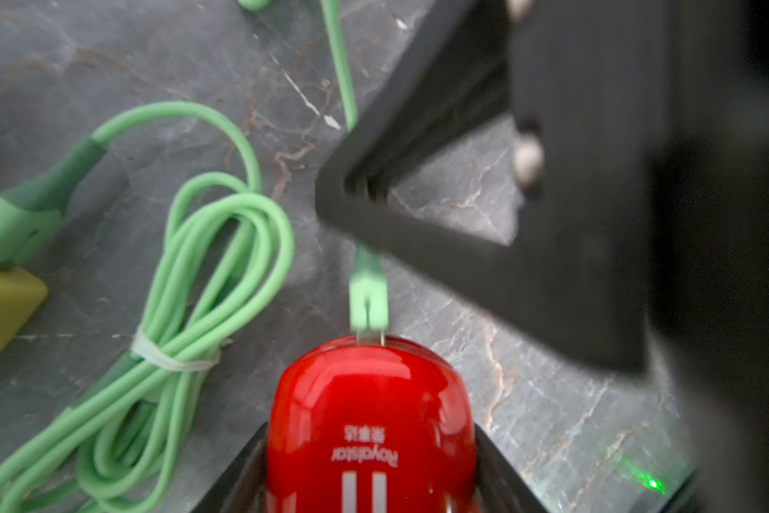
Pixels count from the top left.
In which direction and by how much should the end effector translate sideways to align with the green plug @ <21, 212>?
Answer:
8cm left
What's the camera depth reading for the green plug @ <21, 212>?
Answer:
7cm
How much should the hand move up or down, in its own frame, to line up with the green plug @ <21, 212>?
Answer:
7cm up
